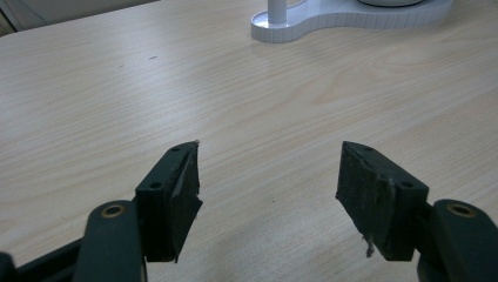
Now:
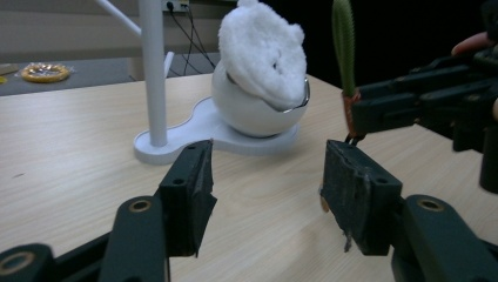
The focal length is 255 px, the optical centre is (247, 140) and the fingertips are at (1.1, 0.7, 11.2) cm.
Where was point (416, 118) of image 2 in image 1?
out of view
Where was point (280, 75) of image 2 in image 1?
out of view
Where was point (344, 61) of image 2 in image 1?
out of view
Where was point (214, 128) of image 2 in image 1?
[339, 4]
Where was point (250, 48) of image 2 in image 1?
out of view
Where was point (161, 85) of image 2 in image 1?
out of view
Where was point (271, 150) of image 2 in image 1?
[418, 21]
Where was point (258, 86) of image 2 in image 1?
out of view
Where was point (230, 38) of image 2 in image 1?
out of view
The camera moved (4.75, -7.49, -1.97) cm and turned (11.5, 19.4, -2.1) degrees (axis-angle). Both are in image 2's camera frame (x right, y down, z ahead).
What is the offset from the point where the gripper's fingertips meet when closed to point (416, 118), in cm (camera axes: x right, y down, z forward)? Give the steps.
In image 1: out of view, so can't triangulate
Depth ≈ 16.9 cm
Right of the camera = (x - centre x) × depth / focal length = (416 - 247) × 16.9 / 255 = 11.2 cm
Down from the camera = (y - centre y) × depth / focal length = (118 - 140) × 16.9 / 255 = -1.5 cm
Offset = (right, down, depth) - fingertips = (11.2, -1.5, 16.9) - (1.1, 0.7, 11.2) = (10.1, -2.2, 5.7) cm
Between the fingers? no
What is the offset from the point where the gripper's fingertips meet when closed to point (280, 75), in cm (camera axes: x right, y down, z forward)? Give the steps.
In image 1: out of view, so can't triangulate
Depth ≈ 30.6 cm
Right of the camera = (x - centre x) × depth / focal length = (280 - 247) × 30.6 / 255 = 4.0 cm
Down from the camera = (y - centre y) × depth / focal length = (75 - 140) × 30.6 / 255 = -7.8 cm
Offset = (right, down, depth) - fingertips = (4.0, -7.8, 30.6) - (1.1, 0.7, 11.2) = (2.9, -8.5, 19.4) cm
Between the fingers? no
